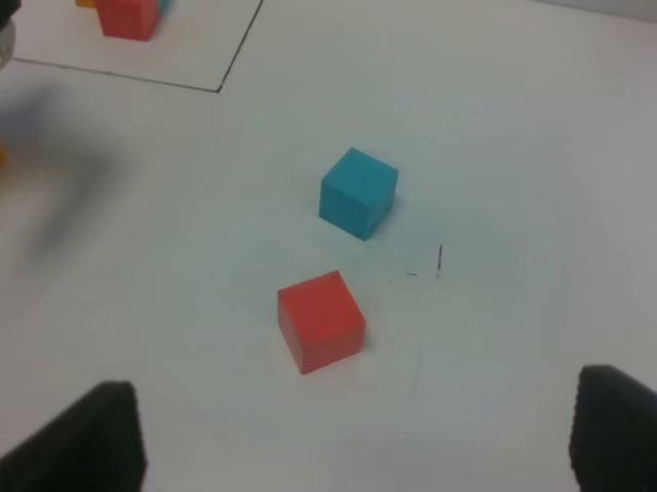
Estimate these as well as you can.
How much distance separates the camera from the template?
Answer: about 21.4 in
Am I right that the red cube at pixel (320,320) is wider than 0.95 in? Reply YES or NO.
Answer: YES
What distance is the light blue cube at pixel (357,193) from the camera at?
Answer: about 16.2 in
